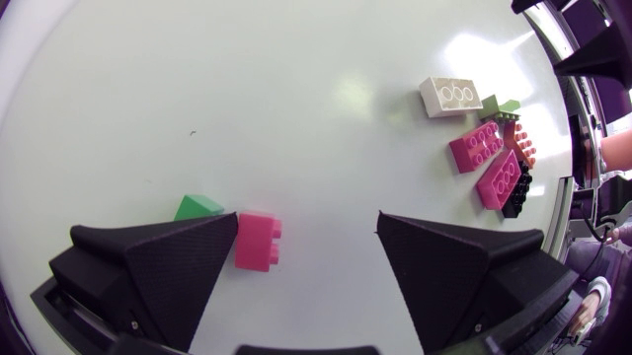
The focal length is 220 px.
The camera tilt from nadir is 11 deg.
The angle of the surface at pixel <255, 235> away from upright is 89 deg.
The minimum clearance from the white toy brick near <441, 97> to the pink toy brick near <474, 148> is 14 millimetres.
